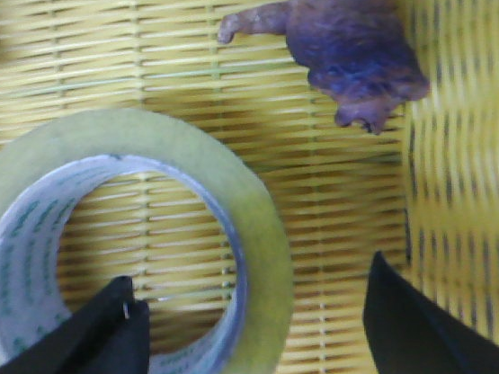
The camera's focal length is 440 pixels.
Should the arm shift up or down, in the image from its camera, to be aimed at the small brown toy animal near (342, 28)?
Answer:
up
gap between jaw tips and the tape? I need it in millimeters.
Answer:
81
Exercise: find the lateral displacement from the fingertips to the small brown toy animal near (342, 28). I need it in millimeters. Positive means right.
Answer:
30
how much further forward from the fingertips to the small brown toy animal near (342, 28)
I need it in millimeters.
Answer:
63
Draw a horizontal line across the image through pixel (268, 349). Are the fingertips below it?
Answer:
no
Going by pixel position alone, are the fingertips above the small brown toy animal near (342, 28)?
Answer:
no
